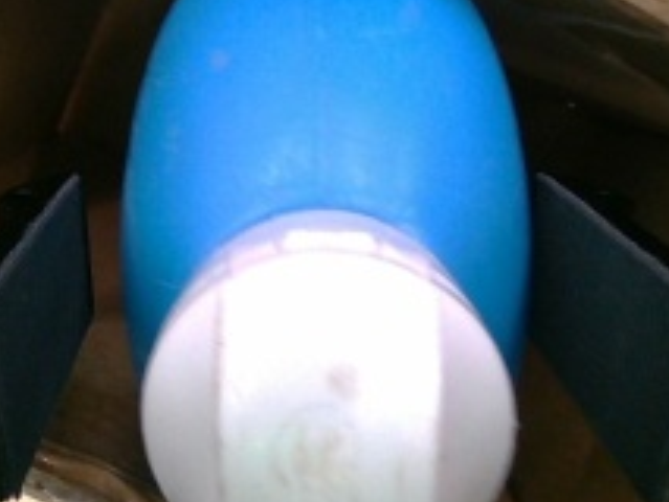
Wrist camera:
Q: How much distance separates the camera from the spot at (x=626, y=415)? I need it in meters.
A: about 0.087 m
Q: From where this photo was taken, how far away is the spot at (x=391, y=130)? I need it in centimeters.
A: about 8.0 cm
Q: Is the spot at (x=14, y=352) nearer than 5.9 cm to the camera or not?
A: no
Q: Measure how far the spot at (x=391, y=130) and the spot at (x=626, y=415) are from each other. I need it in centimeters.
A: about 4.4 cm
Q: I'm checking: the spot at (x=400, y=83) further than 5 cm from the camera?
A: yes
